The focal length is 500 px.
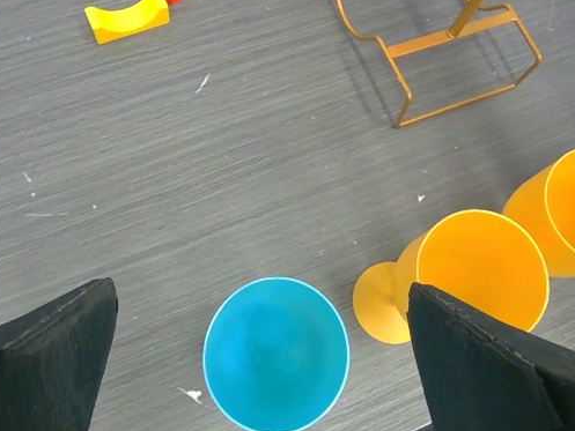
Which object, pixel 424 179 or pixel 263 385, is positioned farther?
pixel 424 179

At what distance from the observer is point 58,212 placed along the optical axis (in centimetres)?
44.0

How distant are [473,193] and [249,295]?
0.30m

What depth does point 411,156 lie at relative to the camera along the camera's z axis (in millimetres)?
504

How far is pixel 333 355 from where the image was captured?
29.4 centimetres

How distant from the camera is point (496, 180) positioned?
0.51 meters

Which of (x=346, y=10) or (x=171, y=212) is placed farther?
(x=346, y=10)

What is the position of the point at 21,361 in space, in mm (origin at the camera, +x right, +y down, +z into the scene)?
(-50, 27, 90)

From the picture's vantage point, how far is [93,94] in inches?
18.72

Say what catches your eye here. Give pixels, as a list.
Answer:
- blue glass [277,354]

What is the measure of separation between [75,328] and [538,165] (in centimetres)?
51.5

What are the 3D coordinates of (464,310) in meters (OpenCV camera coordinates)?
(0.041, 0.022, 0.117)

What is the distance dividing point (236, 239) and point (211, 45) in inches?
8.02

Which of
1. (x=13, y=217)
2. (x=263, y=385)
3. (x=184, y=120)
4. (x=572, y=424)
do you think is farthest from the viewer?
(x=184, y=120)

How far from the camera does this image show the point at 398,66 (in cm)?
53.1

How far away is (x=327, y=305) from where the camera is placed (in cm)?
28.4

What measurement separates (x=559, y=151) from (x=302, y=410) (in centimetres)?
40.8

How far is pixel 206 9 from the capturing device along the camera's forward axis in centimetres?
51.9
